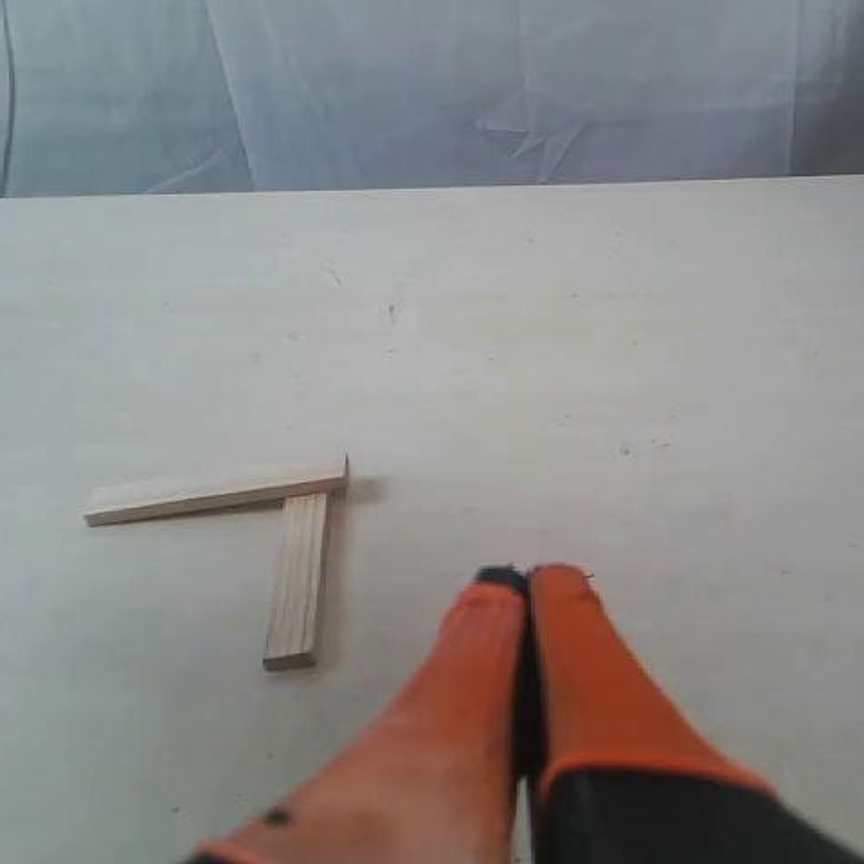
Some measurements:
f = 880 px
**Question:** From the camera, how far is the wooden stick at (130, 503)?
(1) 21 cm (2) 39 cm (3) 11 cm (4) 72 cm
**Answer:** (2) 39 cm

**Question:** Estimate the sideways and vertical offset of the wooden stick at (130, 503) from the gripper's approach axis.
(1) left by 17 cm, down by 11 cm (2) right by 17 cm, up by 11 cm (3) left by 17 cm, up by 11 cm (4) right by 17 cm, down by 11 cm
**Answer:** (1) left by 17 cm, down by 11 cm

